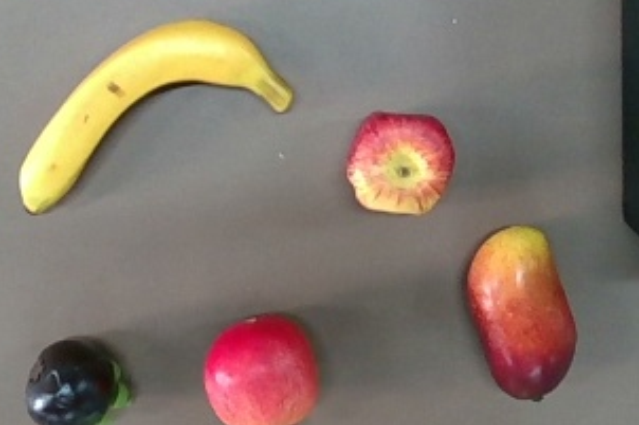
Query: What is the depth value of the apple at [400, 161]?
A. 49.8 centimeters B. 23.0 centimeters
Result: A.
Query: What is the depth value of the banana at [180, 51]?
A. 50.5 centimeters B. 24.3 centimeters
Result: A.
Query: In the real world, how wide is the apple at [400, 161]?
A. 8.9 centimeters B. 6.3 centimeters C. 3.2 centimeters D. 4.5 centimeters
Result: B.
